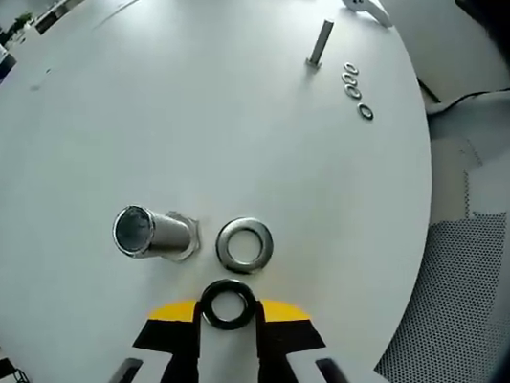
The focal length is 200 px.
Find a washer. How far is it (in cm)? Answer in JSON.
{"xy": [250, 223], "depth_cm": 13.1}
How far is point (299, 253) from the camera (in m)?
0.128
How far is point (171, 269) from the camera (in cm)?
12.8
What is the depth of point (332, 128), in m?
0.142
